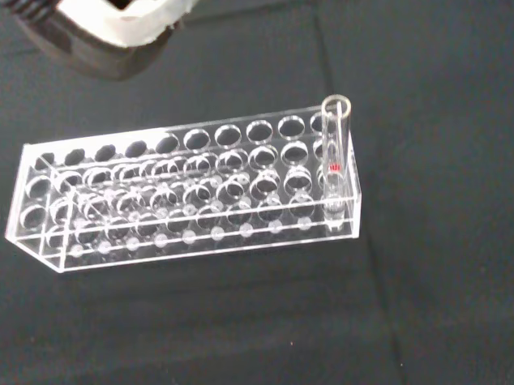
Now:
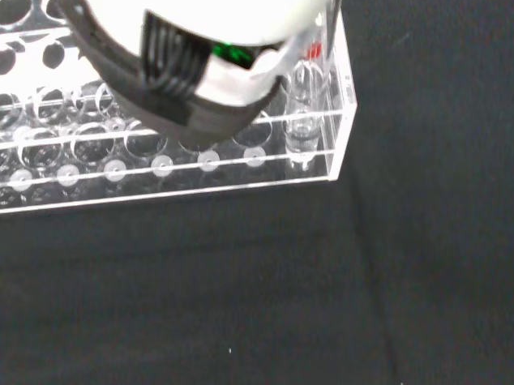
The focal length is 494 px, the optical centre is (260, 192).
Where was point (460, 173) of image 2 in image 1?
[438, 232]
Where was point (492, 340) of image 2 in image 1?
[460, 338]
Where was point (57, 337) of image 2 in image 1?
[187, 336]
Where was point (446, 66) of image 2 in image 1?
[428, 162]
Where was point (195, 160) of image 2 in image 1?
[267, 226]
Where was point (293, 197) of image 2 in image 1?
[330, 248]
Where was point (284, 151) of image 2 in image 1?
[323, 220]
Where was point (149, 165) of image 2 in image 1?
[238, 230]
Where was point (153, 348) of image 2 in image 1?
[245, 343]
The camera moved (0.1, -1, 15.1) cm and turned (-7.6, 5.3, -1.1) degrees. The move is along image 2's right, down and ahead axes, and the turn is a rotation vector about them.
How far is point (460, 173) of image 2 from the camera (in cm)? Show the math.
In image 1: (438, 232)
Lens distortion: small
Without the rotation = (438, 232) rotated by (7.6, -5.3, 1.1) degrees = (387, 169)
Shift in x = 387 - 460 = -73 px
Pixels from centre = 387 - 260 = 127 px
Depth = (focal length * move right - pixels from centre * move ahead) / shift = (494 * 0.1 - 127 * 15.1) / (-73) = (49.4 - 1917.7) / (-73) = -1868.3 / (-73) = 25.6 cm
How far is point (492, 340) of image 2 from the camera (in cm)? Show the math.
In image 1: (460, 338)
Lens distortion: small
Without the rotation = (460, 338) rotated by (7.6, -5.3, 1.1) degrees = (402, 269)
Shift in x = 402 - 492 = -90 px
Pixels from centre = 402 - 260 = 142 px
Depth = (focal length * move right - pixels from centre * move ahead) / shift = (494 * 0.1 - 142 * 15.1) / (-90) = (49.4 - 2144.2) / (-90) = -2094.8 / (-90) = 23.3 cm
